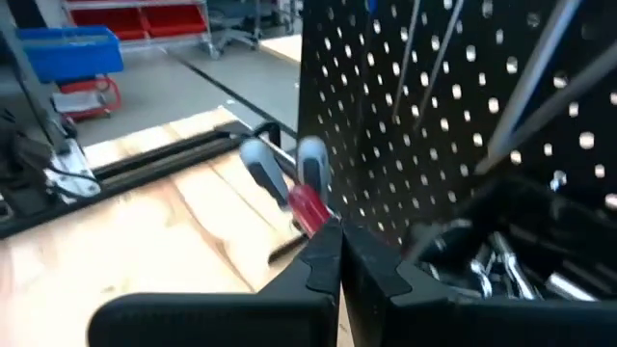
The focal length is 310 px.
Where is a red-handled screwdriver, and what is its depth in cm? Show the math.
Pixel: (308, 207)
Endpoints: (294, 217), (320, 200)
Size in the image = √((320 − 294)² + (217 − 200)²) = 31 px
Physical size ≈ 2.6 cm
Distance = focal length × physical size ÷ size in the image = 310 × 2.6 ÷ 31 = 26.0 cm
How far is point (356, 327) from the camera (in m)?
0.083
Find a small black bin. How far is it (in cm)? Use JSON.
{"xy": [501, 255], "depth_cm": 18.6}
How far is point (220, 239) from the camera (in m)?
0.460
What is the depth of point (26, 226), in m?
0.450
